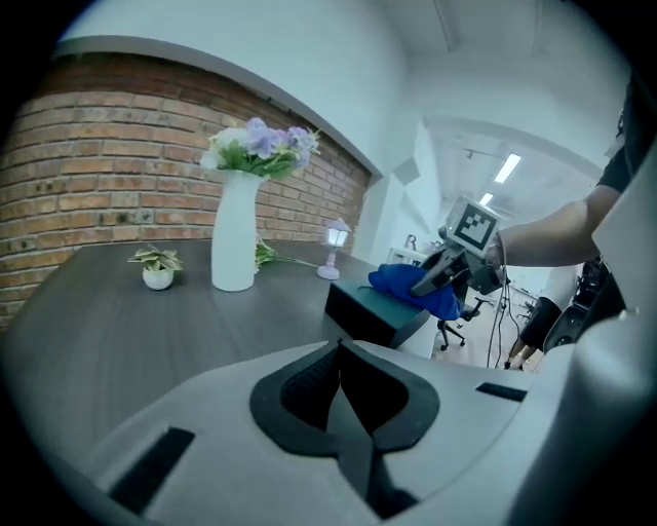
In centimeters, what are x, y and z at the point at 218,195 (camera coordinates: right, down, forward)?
(-47.1, -28.0, 52.4)

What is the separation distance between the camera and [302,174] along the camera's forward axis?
0.793 metres

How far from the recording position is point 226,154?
19.2 cm

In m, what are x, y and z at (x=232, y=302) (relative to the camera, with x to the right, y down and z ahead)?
(-0.189, 0.073, 0.259)

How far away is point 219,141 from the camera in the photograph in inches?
6.73

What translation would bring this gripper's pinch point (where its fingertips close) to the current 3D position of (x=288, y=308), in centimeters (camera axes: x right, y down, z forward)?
(-9.4, 3.5, 18.3)

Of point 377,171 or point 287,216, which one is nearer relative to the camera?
point 287,216

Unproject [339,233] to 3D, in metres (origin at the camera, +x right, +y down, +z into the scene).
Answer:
(0.019, -0.087, 0.446)

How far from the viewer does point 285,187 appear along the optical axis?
29.60 inches

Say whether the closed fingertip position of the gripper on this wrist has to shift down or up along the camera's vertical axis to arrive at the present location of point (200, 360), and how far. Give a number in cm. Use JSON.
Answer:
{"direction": "down", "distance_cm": 6.4}

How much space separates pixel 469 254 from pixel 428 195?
3.248m

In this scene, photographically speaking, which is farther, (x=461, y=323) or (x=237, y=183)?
(x=461, y=323)

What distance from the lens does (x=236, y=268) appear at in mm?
283

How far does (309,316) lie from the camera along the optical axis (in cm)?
28.7

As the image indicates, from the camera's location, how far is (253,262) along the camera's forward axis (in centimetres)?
32.2

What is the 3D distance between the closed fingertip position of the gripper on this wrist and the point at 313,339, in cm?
14.7

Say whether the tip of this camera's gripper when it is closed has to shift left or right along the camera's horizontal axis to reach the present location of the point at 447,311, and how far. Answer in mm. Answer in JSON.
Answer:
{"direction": "right", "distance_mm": 186}

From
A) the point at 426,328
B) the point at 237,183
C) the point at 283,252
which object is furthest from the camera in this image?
the point at 283,252

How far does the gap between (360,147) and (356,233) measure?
2.435 feet

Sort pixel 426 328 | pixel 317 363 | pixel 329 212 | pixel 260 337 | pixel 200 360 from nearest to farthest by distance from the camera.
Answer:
pixel 317 363
pixel 200 360
pixel 260 337
pixel 426 328
pixel 329 212

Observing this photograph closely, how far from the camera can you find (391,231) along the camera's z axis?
159.5 cm

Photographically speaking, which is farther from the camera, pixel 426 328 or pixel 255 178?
pixel 426 328

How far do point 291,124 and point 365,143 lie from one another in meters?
0.531

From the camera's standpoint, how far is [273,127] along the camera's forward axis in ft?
1.855

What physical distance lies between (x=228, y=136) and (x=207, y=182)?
46.6cm

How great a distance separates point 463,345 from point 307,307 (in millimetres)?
2188

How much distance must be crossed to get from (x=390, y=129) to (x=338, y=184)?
75.9 centimetres
